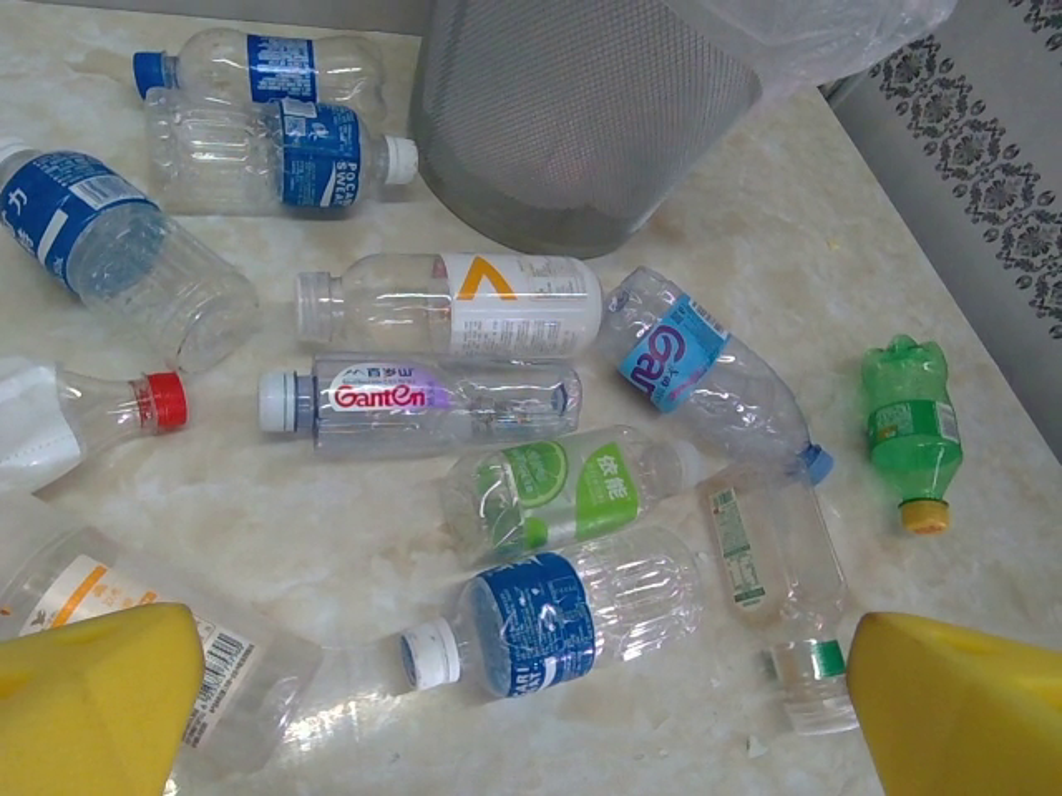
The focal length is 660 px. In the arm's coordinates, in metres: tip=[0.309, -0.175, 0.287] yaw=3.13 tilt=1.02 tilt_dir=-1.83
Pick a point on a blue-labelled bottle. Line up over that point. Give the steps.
Blue-labelled bottle: pixel (540, 621)
Spot straight below the gripper: (315, 730)
Error right in the image ≈ 0.090 m
Error up in the image ≈ 0.047 m
Image right, in the arm's axes = (cos(yaw), sin(yaw)) = (cos(3.13), sin(3.13)) = (-1.000, 0.012)
Image up, in the arm's axes = (-sin(yaw), cos(yaw)) = (-0.012, -1.000)
Move = error right × image right + error up × image up = 0.090 × (-1.000, 0.012) + 0.047 × (-0.012, -1.000) = (-0.091, -0.046) m
Target = tip + move = (0.309, -0.175) + (-0.091, -0.046) = (0.218, -0.221) m
Length of the move = √((-0.091)² + (-0.046)²) = 0.102 m
Lined up before moving (within 0.02 m)? 0.102 ≥ 0.02, so no
